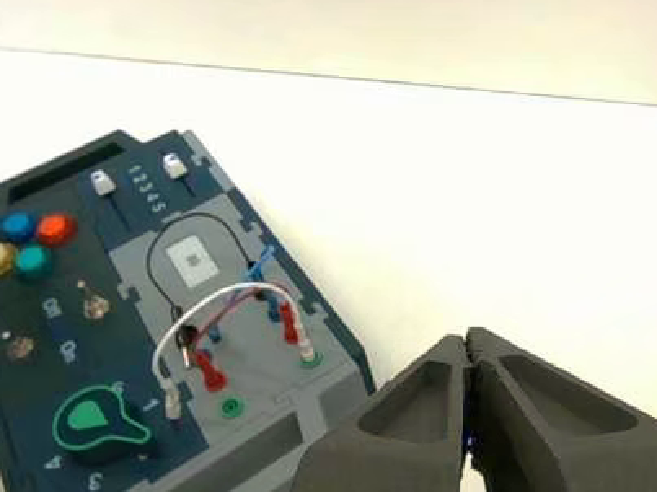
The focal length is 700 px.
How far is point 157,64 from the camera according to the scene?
2.912ft

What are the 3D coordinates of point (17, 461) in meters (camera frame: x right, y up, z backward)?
(-0.184, -0.130, -0.444)

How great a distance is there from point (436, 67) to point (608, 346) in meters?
0.367

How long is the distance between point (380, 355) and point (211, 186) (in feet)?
0.636

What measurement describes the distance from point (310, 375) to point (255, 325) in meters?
0.059

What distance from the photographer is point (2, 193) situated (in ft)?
2.061

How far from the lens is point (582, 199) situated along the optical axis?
1.969ft

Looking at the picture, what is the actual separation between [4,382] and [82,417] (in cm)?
9.1

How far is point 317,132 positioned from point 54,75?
38.4 centimetres

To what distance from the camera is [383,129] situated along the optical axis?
2.361ft

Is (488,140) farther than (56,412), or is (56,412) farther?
(488,140)

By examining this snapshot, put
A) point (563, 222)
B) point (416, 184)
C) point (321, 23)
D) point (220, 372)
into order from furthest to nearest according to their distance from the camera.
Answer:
point (321, 23) → point (416, 184) → point (563, 222) → point (220, 372)

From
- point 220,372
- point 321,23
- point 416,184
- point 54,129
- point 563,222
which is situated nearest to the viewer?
point 220,372

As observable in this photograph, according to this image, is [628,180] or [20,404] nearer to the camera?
[20,404]

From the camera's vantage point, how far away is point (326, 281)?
23.62 inches

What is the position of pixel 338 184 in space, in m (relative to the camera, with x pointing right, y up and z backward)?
(0.012, 0.060, -0.678)

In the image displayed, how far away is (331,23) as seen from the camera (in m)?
0.741

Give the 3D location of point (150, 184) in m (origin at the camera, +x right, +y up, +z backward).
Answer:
(-0.144, 0.051, -0.596)

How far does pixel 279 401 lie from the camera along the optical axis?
43.1 cm

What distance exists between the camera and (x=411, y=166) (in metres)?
0.674

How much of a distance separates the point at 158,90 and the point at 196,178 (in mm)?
303

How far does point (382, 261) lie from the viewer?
1.969 feet

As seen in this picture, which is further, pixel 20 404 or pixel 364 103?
pixel 364 103
